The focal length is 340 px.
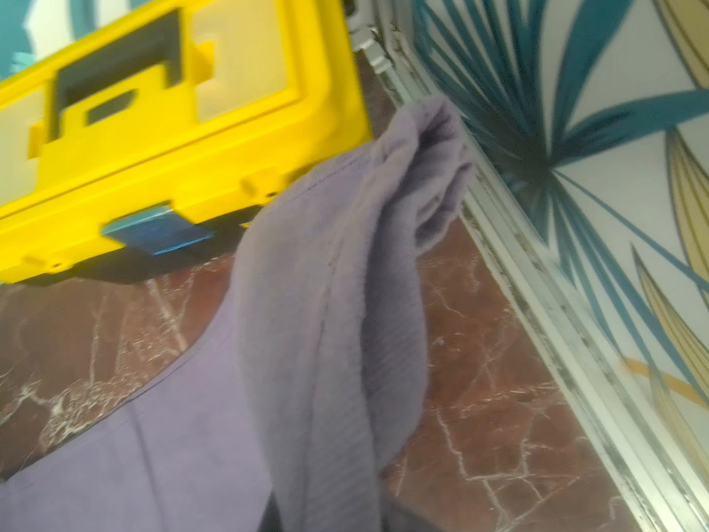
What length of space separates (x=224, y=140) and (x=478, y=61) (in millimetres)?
228

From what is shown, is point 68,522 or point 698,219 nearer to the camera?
point 698,219

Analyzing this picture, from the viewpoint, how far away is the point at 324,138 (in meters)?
0.211

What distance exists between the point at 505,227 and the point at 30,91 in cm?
45.8

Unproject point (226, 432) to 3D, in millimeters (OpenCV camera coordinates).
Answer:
(-136, 163, 350)

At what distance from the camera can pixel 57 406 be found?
0.403 m

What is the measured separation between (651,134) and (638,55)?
0.036m

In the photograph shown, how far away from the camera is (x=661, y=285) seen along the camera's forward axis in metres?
0.230

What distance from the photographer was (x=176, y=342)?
387 mm

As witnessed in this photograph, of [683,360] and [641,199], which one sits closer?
[641,199]

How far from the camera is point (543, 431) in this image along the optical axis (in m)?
0.297

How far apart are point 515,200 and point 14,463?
0.673 metres

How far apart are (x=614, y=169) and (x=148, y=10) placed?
347 mm

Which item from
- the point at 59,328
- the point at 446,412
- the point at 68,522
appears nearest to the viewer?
the point at 446,412

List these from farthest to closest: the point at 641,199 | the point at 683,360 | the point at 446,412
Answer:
the point at 446,412
the point at 683,360
the point at 641,199

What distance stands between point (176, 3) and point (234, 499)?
0.414 metres

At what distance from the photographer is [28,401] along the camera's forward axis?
1.361ft

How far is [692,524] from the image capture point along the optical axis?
0.288 metres

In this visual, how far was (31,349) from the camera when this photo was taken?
1.418 ft

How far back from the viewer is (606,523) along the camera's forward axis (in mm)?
278

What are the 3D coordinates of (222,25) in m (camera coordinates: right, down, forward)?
(-0.094, -0.158, 0.232)

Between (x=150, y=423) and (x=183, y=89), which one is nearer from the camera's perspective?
(x=183, y=89)

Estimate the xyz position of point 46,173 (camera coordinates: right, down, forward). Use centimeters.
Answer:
(-23.7, -6.6, 24.0)
